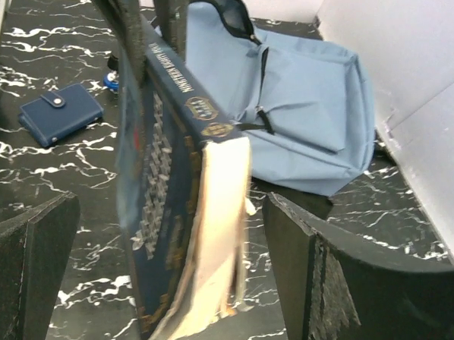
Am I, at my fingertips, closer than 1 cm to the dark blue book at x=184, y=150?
no

